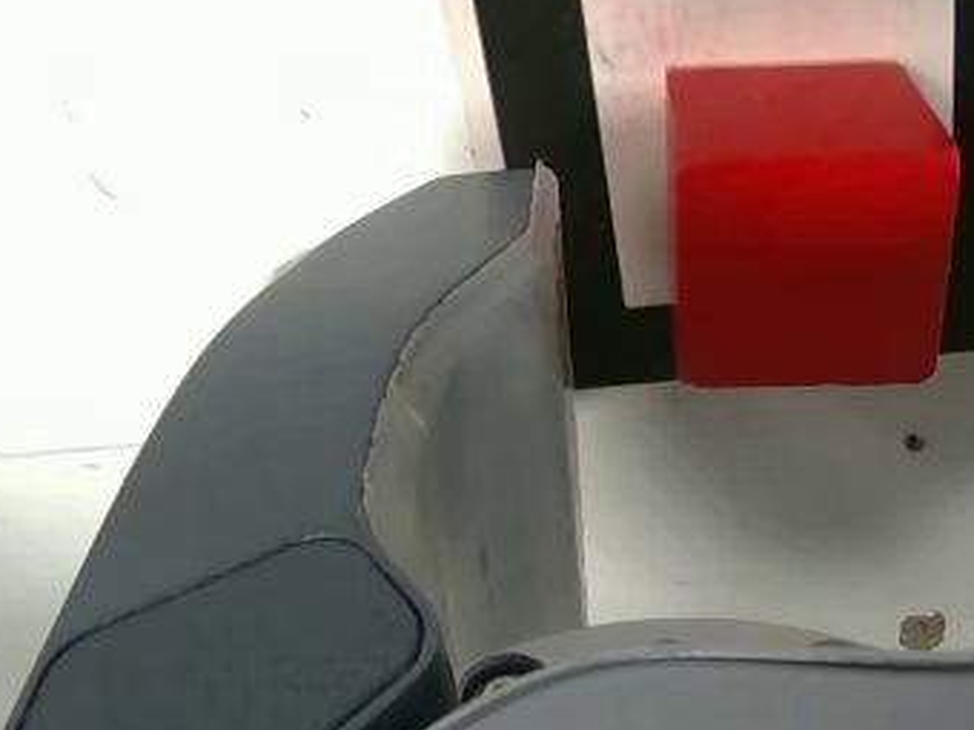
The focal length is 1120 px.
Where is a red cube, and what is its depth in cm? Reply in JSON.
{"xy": [812, 170], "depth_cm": 15.9}
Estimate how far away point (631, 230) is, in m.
0.21
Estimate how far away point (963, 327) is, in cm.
21.6
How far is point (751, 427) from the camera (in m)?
0.23
